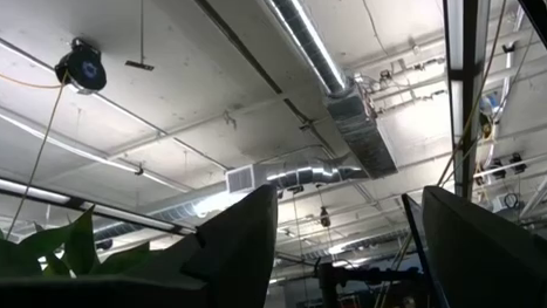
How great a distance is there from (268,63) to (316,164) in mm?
1221

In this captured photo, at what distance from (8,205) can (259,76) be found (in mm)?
2793

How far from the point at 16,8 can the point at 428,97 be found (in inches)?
114.08

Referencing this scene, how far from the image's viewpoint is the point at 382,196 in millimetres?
5006

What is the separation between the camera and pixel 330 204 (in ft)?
16.94

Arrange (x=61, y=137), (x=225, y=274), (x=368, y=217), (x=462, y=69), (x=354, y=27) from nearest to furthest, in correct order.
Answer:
1. (x=225, y=274)
2. (x=462, y=69)
3. (x=354, y=27)
4. (x=61, y=137)
5. (x=368, y=217)

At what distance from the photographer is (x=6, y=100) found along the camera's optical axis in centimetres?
289.1

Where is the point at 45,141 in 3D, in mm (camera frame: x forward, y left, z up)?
(3332, 1867, 112)

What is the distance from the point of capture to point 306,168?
3604 mm

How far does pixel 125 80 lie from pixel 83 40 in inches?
16.41

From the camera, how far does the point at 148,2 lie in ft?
7.39

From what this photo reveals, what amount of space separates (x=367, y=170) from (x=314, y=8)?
6.055 ft

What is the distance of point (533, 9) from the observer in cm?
77.6

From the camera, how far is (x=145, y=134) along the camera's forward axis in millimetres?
3461

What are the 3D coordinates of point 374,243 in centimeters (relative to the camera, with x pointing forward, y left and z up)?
(562.0, -152.0, -133.3)

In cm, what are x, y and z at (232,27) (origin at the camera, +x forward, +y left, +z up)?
(245.6, 25.9, 81.9)

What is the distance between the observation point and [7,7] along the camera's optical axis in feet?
7.34

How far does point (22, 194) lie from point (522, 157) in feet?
17.30

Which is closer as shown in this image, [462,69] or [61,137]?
[462,69]

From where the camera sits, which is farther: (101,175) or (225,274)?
(101,175)

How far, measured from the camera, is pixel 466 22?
64.51 inches

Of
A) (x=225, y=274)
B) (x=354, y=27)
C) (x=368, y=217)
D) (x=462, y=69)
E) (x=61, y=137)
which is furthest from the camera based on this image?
(x=368, y=217)

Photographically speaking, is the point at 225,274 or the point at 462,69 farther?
the point at 462,69
